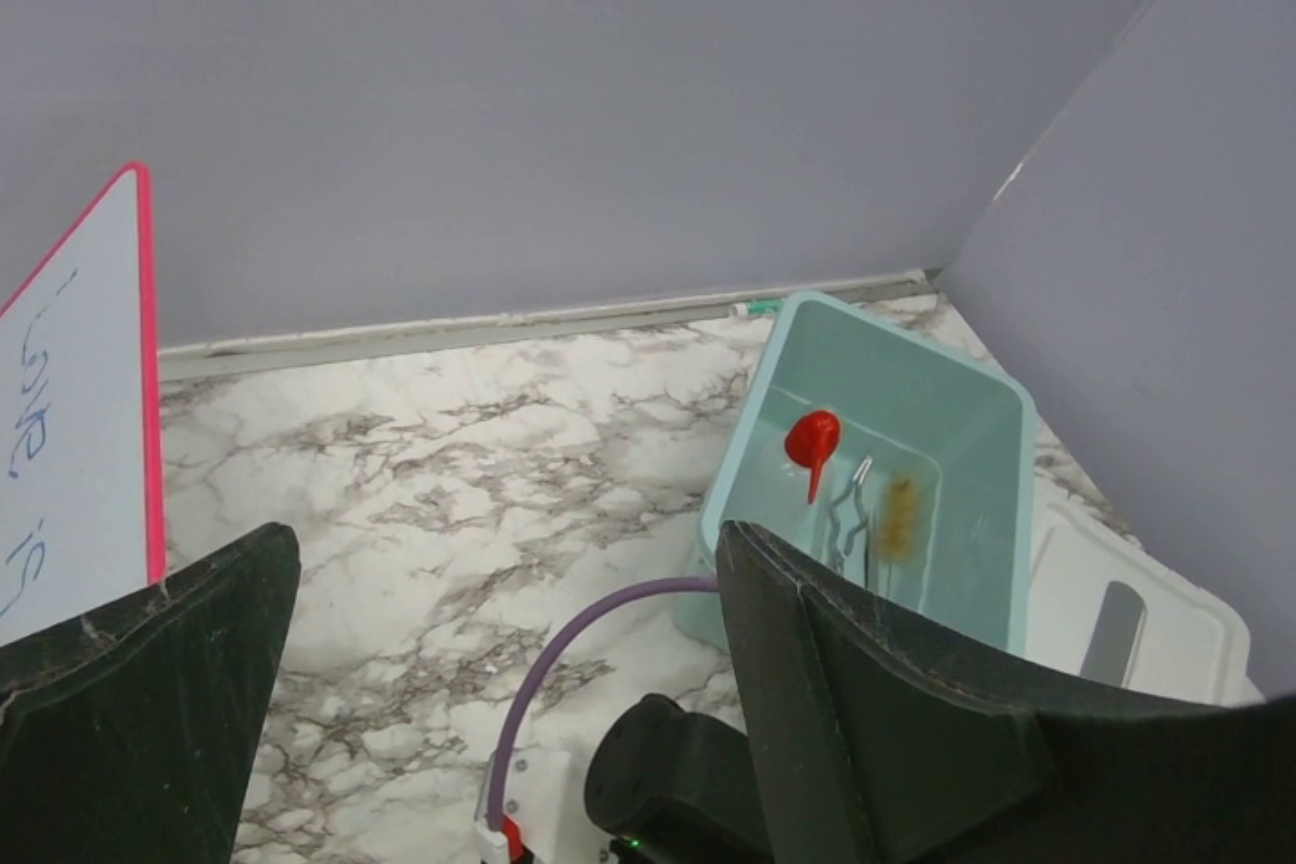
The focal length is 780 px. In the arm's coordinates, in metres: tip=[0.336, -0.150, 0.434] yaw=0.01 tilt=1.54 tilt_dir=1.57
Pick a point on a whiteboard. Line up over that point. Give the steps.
Whiteboard: at (24, 512)
Spot straight below the gripper: below the image
Error right in the image ≈ -0.220 m
Error up in the image ≈ 0.145 m
Image right, in the arm's axes = (cos(yaw), sin(yaw)) = (cos(0.01), sin(0.01)) = (1.000, 0.010)
Image up, in the arm's axes = (-sin(yaw), cos(yaw)) = (-0.010, 1.000)
Move = error right × image right + error up × image up = -0.220 × (1.000, 0.010) + 0.145 × (-0.010, 1.000) = (-0.221, 0.143) m
New position = tip + move = (0.336, -0.150) + (-0.221, 0.143) = (0.115, -0.007) m
Distance to move = √((-0.221)² + 0.143²) = 0.263 m
Lined up before the move (within 0.02 m)? 0.263 ≥ 0.02, so no
